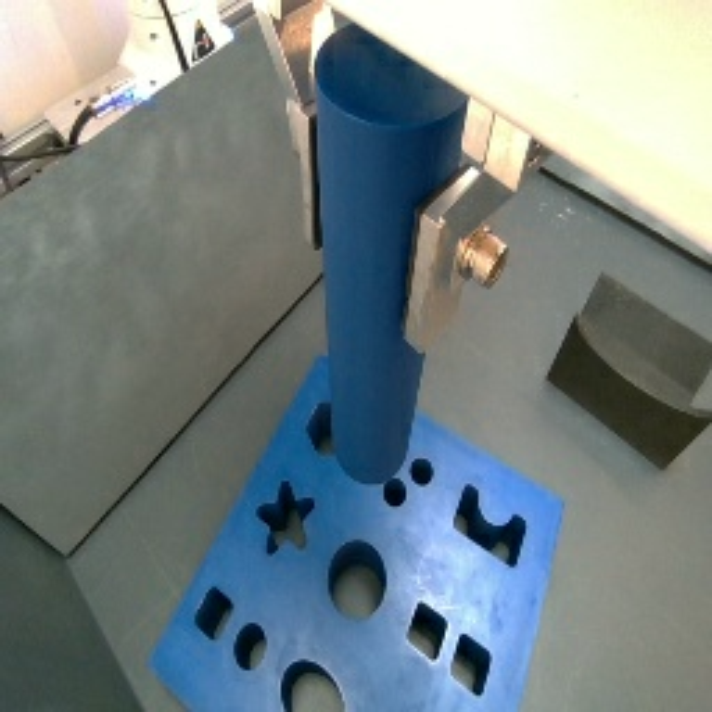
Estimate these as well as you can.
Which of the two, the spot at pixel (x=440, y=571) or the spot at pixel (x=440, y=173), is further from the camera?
spot at pixel (x=440, y=571)
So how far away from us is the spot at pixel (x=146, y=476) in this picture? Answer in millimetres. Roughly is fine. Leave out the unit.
413
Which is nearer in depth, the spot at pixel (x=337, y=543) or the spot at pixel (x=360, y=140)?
spot at pixel (x=360, y=140)
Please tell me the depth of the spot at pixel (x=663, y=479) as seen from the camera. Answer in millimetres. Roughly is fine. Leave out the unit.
394
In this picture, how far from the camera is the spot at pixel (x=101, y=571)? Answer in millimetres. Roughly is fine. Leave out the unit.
375
